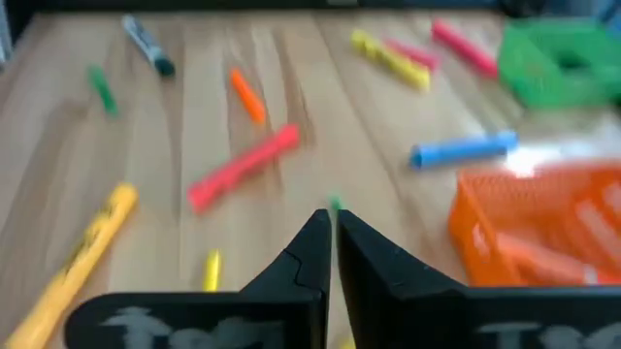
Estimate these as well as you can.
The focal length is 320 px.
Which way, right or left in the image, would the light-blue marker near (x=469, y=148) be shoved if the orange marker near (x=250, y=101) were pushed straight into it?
Right.

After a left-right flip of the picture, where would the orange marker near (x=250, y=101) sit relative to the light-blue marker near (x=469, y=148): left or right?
Right.

